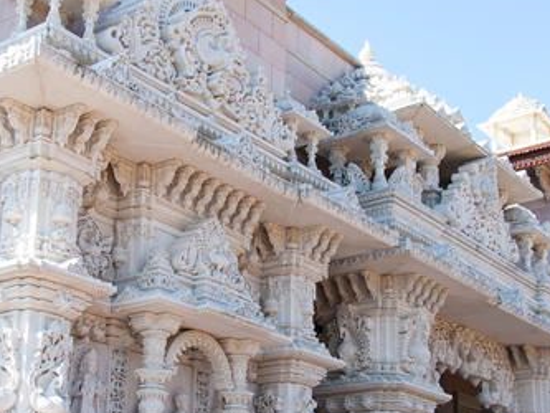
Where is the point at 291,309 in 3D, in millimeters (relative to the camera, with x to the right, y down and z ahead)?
(216, 1354, 13058)

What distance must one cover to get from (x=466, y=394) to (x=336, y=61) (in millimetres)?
8483

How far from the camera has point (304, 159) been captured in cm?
1589

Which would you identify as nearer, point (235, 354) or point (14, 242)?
point (14, 242)

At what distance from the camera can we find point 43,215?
9680 millimetres

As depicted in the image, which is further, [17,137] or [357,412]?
[357,412]

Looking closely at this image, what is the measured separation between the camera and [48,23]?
32.7ft

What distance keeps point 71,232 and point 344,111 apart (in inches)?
293

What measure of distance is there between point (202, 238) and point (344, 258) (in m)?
3.65

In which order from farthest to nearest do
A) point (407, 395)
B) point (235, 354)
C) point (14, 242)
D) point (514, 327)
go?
point (514, 327) > point (407, 395) > point (235, 354) > point (14, 242)

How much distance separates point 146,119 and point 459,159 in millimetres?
9497

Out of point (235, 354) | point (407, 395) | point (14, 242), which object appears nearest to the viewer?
point (14, 242)

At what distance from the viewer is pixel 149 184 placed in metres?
11.3

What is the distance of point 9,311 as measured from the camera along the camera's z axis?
31.0ft

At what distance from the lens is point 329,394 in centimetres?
1483

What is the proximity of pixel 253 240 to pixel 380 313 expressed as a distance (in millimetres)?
2811

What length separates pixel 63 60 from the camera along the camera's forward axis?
31.0ft

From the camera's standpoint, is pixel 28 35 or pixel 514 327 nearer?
pixel 28 35

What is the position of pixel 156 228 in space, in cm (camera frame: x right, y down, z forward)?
(-134, 25, 1129)

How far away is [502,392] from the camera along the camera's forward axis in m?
18.6

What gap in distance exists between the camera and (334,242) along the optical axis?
45.3 ft

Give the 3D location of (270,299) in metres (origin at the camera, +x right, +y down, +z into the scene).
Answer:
(-0.07, 1.24, 13.19)

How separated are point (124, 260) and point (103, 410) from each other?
1674 millimetres
